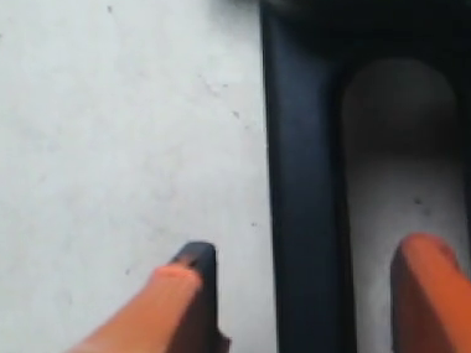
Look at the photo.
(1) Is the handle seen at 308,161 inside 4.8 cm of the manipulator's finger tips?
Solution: yes
